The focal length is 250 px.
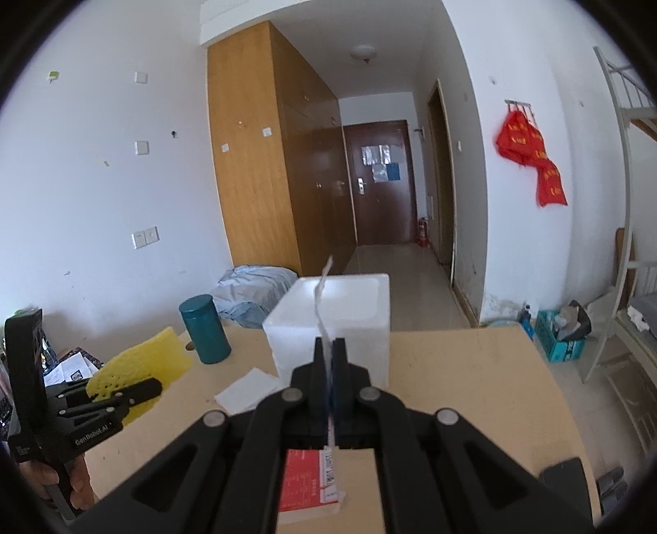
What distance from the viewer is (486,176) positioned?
3.866ft

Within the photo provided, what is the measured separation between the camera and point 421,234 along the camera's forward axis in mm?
3739

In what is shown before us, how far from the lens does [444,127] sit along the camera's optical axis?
2170 mm

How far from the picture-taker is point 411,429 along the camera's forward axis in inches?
2.39

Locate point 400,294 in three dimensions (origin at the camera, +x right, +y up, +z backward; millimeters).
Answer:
(695, -148, -2395)

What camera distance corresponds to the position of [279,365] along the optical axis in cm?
37.0

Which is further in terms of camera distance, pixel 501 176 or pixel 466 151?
pixel 466 151

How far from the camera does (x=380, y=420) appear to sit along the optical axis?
66 millimetres

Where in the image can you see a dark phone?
[565, 481]

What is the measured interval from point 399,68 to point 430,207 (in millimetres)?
2006

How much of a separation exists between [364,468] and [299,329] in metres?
0.215

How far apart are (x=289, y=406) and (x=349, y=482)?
11.14 inches

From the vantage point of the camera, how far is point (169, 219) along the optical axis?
4.223ft

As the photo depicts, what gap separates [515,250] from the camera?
1.281 m

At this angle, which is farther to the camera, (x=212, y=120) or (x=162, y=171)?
(x=212, y=120)

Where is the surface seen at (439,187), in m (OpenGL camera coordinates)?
(1.262, 1.060, -2.553)

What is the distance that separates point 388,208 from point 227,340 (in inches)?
147.36

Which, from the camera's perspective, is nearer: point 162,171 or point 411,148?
point 162,171
